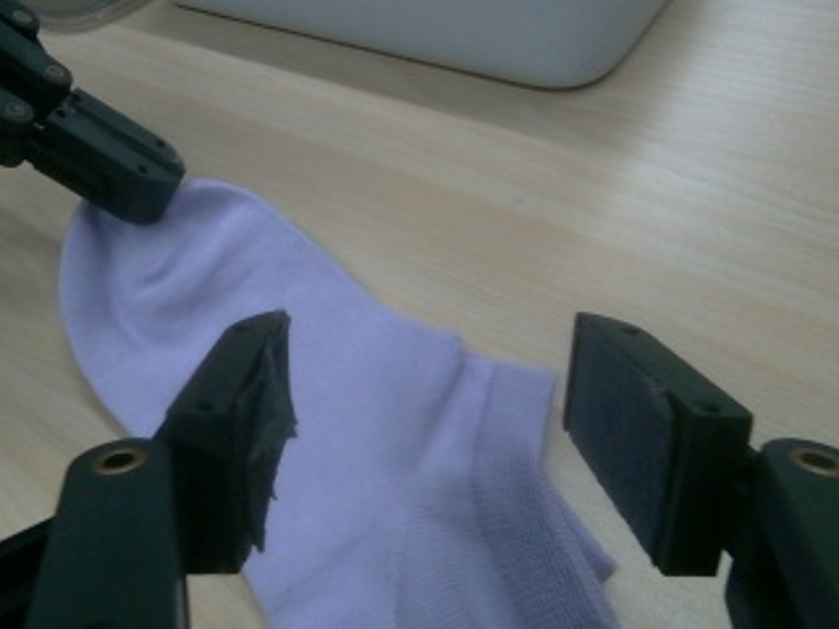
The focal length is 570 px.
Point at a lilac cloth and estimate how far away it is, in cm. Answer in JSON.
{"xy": [428, 535], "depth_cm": 13.5}
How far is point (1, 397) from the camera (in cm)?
19.2
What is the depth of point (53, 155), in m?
0.196
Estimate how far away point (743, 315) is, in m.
0.174
